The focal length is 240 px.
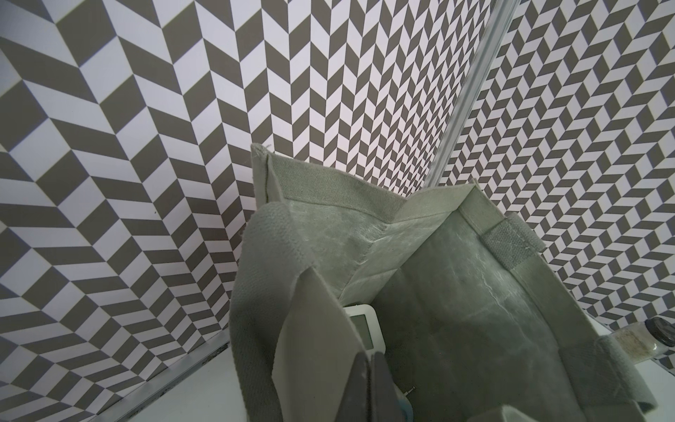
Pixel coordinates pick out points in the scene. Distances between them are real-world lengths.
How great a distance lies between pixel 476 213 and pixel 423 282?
0.356 ft

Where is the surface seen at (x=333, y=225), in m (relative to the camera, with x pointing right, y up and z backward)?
(-0.017, -0.002, -0.217)

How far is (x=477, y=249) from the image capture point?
266 millimetres

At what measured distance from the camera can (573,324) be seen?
0.209 meters

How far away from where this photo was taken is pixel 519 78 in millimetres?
493

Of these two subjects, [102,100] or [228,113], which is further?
[228,113]

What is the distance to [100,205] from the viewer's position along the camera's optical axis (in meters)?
0.191

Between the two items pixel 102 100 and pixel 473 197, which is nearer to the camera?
pixel 102 100

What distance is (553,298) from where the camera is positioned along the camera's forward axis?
0.224 metres

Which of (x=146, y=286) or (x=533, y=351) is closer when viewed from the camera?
(x=533, y=351)

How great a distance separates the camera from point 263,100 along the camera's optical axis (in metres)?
0.240

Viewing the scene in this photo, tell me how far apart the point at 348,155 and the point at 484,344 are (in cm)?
30.3

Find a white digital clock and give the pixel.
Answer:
(362,325)

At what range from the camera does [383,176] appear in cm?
50.8

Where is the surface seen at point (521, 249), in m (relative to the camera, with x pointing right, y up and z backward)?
(0.169, -0.025, -0.237)

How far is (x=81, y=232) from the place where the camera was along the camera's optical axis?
19.2 cm

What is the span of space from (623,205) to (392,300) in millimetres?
508

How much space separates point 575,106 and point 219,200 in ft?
2.090
